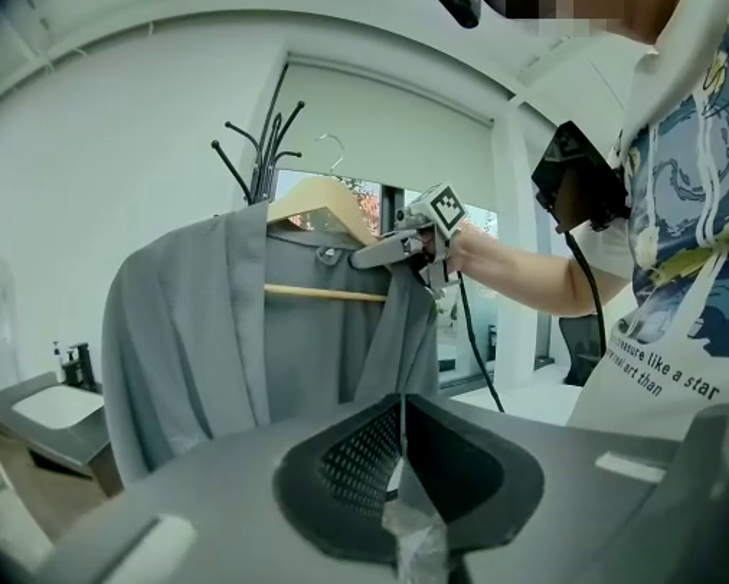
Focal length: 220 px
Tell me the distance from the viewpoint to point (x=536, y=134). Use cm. approximately 126.7 centimetres
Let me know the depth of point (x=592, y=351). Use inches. approximately 41.2 inches
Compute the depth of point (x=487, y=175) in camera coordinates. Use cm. approximately 126.3 centimetres
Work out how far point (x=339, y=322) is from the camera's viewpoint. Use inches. approximately 11.6 inches
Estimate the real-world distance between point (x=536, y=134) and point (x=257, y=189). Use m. approximately 2.172 metres
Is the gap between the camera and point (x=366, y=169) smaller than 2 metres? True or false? true
